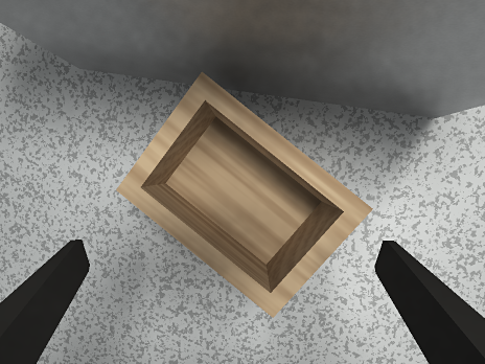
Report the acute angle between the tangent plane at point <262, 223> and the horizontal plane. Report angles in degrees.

Roughly 0°.

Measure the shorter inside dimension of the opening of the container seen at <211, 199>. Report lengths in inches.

Roughly 2.0 inches.

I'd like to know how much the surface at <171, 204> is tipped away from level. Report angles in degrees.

Roughly 90°.

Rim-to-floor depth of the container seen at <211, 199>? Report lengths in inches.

Roughly 1.6 inches.

